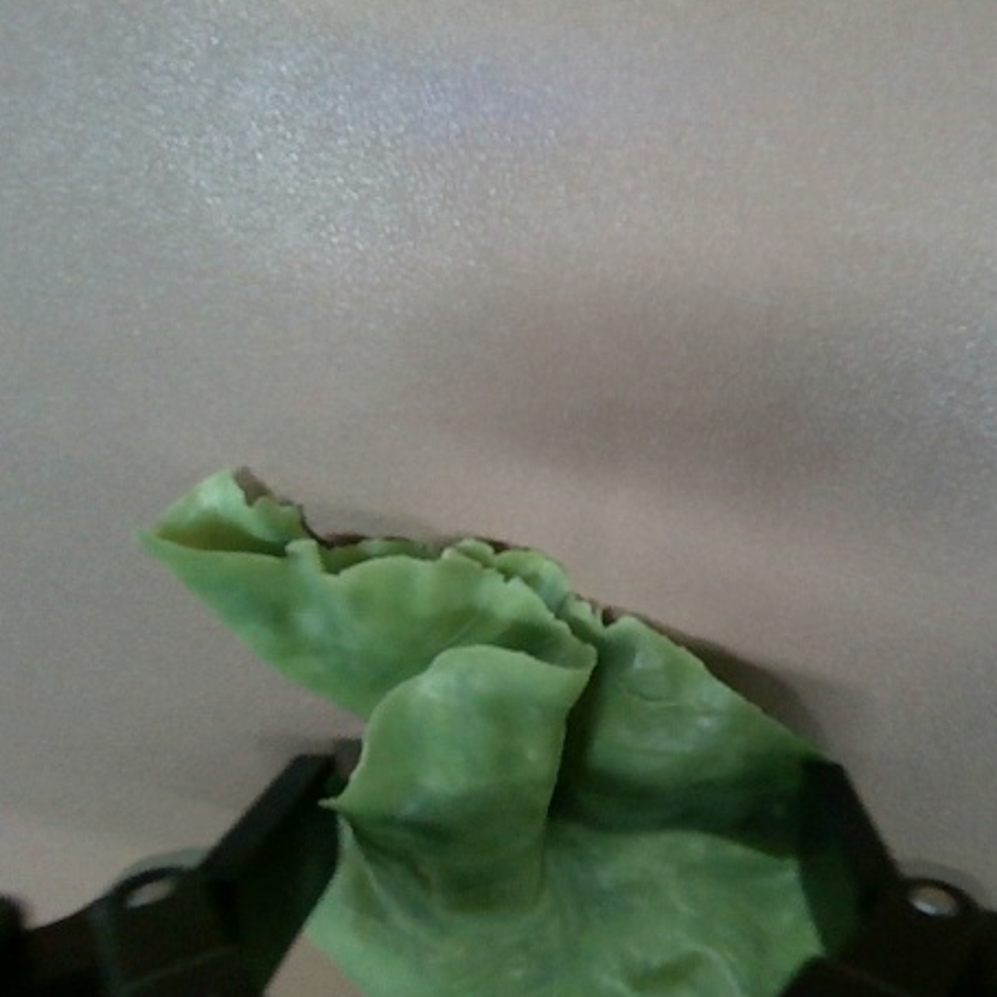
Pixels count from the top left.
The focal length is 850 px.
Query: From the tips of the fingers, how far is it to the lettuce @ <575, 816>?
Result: around 21 millimeters
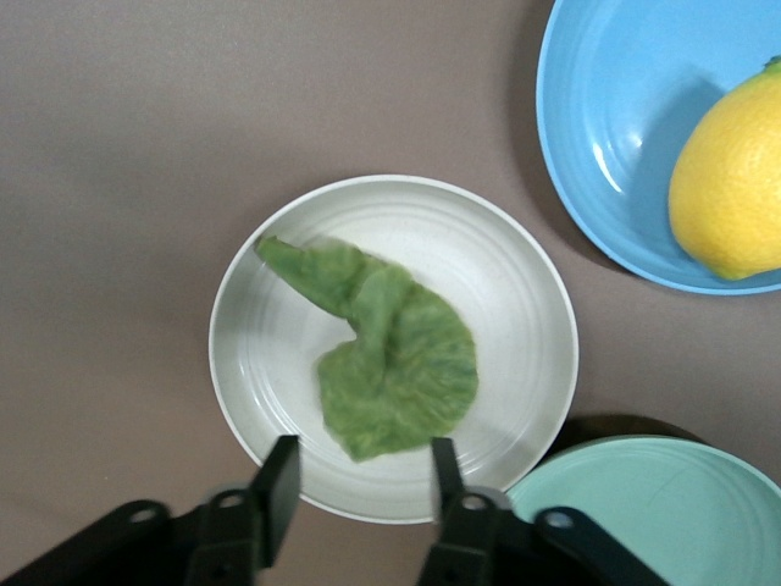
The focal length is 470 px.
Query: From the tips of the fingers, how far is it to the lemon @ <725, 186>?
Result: around 186 millimeters
